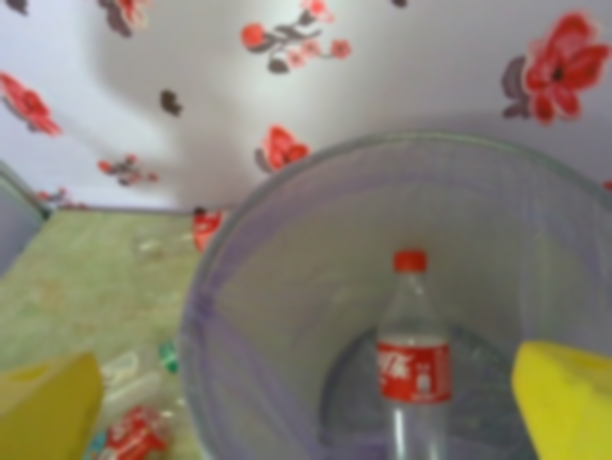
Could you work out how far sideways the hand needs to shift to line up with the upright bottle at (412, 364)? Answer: Approximately 9.4cm to the right.
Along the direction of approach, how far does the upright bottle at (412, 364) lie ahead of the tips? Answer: 18.8cm in the pointing direction.
